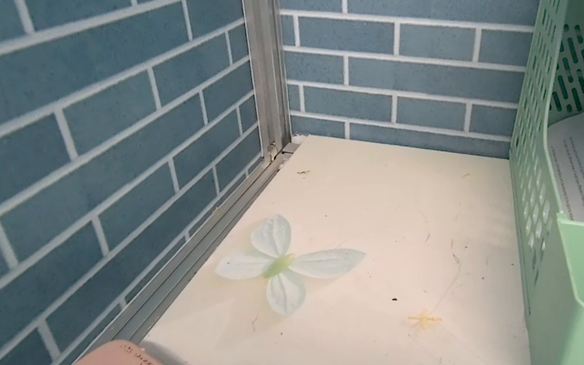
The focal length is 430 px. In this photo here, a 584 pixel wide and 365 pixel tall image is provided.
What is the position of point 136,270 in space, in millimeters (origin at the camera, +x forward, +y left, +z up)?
(420, 131, -72)

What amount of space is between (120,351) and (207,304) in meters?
0.074

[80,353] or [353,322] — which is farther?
[80,353]

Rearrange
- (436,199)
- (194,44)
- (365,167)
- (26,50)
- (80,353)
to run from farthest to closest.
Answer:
(365,167)
(194,44)
(436,199)
(80,353)
(26,50)

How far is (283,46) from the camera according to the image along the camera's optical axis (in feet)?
1.798

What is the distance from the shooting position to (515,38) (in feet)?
1.385

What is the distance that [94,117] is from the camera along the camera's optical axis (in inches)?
13.90

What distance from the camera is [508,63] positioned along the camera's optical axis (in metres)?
0.438

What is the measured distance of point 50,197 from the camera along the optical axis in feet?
1.089

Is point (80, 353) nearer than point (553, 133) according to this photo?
Yes

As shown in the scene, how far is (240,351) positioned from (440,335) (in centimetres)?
13.4

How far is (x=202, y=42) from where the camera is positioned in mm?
453

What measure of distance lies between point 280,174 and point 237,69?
0.425ft

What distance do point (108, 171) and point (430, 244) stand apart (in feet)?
0.875

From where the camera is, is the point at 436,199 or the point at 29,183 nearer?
the point at 29,183

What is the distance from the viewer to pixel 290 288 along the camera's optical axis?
340 mm

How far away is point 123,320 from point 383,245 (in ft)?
0.733

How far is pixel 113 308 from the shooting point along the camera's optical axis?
0.401 m

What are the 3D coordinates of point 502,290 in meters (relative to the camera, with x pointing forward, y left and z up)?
(0.309, -0.161, -0.078)

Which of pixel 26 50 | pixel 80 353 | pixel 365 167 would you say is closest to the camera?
pixel 26 50

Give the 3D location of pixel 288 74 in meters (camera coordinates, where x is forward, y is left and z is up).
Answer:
(0.566, 0.001, 0.129)

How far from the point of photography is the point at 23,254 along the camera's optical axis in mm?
321

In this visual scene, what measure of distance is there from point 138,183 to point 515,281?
1.060 ft
